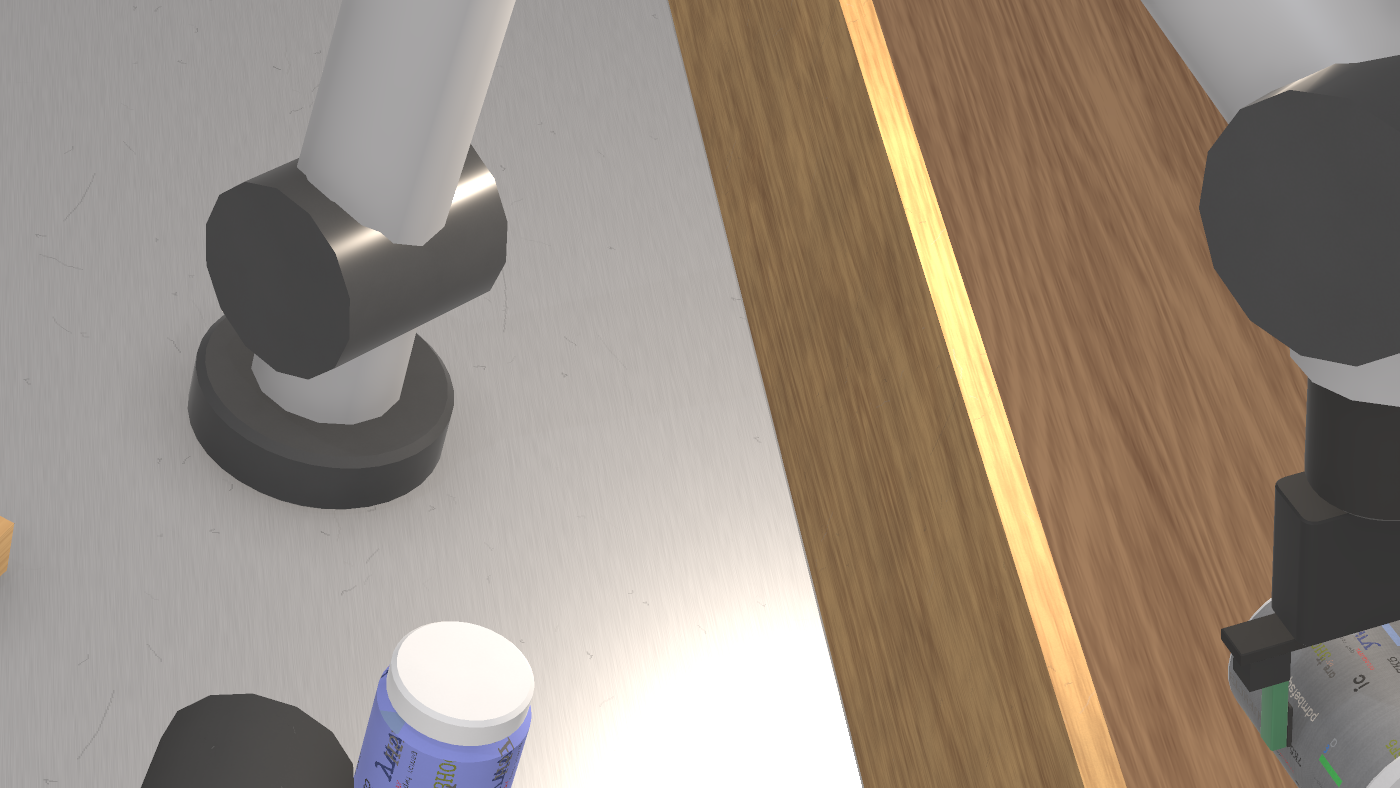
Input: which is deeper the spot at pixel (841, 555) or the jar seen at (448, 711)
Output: The spot at pixel (841, 555), I'd say.
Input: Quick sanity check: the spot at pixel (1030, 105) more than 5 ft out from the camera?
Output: yes
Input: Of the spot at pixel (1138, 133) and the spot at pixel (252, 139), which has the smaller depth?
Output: The spot at pixel (252, 139) is closer.
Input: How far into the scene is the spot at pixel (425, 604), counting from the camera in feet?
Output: It's roughly 5.3 ft from the lens.
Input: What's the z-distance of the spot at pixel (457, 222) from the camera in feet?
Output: Roughly 5.3 ft from the viewpoint.
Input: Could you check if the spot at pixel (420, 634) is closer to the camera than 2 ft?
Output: no
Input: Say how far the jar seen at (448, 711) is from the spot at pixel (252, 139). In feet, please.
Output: About 1.9 ft apart.
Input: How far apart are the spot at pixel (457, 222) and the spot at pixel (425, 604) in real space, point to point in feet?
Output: About 0.6 ft.
